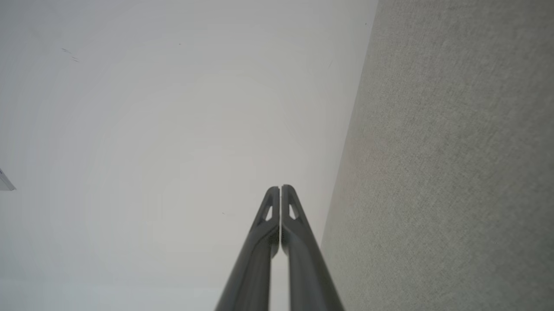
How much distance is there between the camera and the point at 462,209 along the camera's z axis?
0.487 ft

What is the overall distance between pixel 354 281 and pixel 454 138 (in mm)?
272

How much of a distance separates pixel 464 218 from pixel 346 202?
239 millimetres

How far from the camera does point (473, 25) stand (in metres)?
0.140

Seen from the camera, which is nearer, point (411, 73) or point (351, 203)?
point (411, 73)

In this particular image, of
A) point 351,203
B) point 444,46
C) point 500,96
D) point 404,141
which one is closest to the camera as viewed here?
point 500,96

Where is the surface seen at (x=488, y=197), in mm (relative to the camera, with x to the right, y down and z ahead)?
(133, 28, 130)

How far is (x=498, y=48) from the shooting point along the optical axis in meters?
0.123

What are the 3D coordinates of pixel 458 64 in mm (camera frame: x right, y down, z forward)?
(133, -66, 153)

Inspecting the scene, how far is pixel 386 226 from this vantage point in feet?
0.792

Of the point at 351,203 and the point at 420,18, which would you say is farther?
the point at 351,203

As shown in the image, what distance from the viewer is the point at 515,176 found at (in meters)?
0.115

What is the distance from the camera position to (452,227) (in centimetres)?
15.6

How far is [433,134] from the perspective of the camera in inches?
6.95

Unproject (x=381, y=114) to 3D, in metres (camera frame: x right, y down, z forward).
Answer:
(0.130, -0.049, 0.265)

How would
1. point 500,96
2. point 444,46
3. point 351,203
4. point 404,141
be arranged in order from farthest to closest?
1. point 351,203
2. point 404,141
3. point 444,46
4. point 500,96

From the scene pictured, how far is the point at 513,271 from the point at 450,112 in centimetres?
10.9

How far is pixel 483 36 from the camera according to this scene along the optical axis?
0.133m

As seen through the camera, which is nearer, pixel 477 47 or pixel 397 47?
pixel 477 47

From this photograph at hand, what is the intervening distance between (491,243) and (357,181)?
0.205 meters

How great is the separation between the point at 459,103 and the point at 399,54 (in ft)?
0.359

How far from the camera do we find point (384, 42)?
27.1 centimetres

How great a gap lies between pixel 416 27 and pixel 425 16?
0.013m
